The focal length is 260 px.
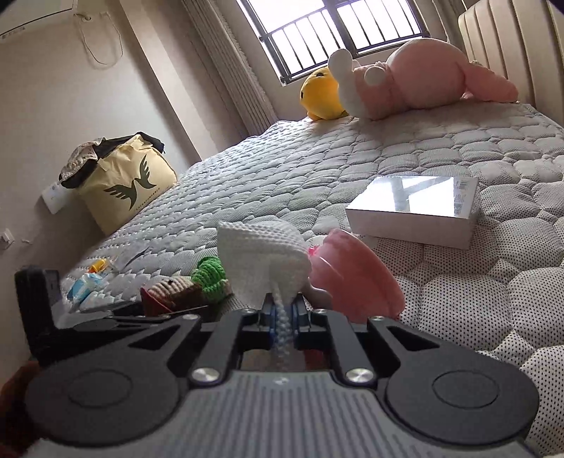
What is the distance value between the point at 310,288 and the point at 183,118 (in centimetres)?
209.1

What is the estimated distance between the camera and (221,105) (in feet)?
7.279

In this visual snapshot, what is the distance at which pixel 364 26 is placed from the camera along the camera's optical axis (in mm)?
1505

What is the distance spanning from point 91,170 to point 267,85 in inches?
67.16

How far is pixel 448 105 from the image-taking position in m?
0.531

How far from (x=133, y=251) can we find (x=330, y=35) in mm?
2146

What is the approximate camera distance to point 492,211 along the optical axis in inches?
8.02

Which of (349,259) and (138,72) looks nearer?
(349,259)

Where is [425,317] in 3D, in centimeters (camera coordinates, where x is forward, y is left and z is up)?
(15.9, -10.1, -5.7)

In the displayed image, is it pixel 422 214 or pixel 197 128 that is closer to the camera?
pixel 422 214

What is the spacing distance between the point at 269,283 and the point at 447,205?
0.171 metres

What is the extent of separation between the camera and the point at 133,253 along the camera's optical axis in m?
0.608

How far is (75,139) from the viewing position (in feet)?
3.898

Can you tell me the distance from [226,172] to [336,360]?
94.6 centimetres

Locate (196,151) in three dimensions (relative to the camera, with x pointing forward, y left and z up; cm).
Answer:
(192.2, 66.7, 66.8)

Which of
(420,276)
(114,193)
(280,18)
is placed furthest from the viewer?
(280,18)

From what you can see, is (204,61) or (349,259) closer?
(349,259)

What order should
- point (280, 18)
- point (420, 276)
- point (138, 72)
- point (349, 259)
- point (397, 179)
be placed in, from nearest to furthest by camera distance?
point (349, 259) < point (420, 276) < point (397, 179) < point (138, 72) < point (280, 18)

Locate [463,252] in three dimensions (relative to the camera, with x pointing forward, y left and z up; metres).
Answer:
(0.186, -0.155, -0.014)

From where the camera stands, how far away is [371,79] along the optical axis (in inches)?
21.57

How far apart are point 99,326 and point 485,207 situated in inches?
14.62

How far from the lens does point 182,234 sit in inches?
21.69

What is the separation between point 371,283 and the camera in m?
0.135
